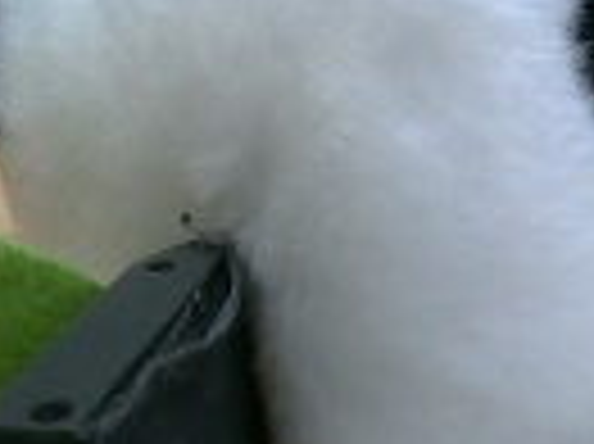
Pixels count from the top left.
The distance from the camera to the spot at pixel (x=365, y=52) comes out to 9.3 centimeters.
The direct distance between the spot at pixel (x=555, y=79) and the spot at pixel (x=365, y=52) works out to 1.8 centimeters.
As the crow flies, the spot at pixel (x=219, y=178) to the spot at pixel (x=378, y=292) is 1.8 centimeters.
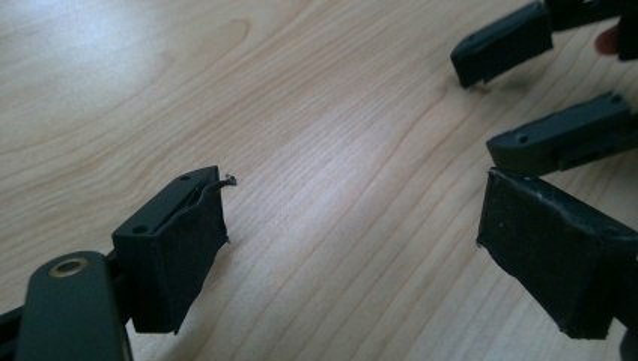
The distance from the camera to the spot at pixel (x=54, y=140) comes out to 11.7 centimeters.
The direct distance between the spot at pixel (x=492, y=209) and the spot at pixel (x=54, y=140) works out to 14.6 centimeters.
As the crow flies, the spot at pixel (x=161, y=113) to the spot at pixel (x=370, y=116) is 8.7 centimeters.
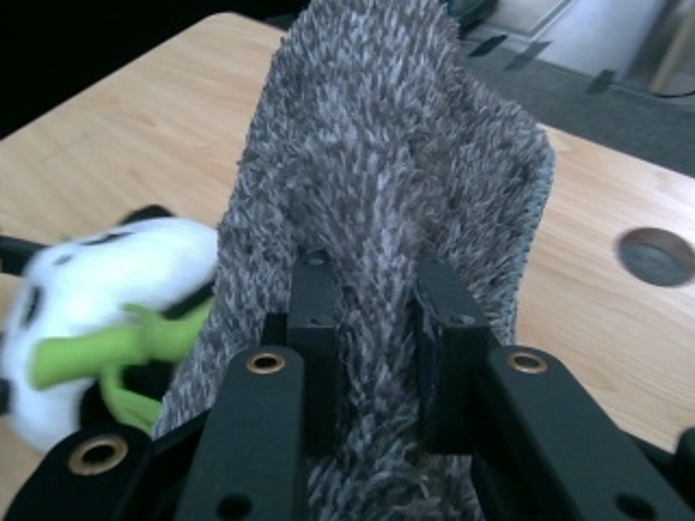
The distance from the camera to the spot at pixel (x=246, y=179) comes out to 11.0 centimeters.
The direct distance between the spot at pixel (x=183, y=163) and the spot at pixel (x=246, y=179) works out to 34.1 centimeters.
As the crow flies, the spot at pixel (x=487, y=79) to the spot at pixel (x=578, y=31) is 41.6 centimeters.
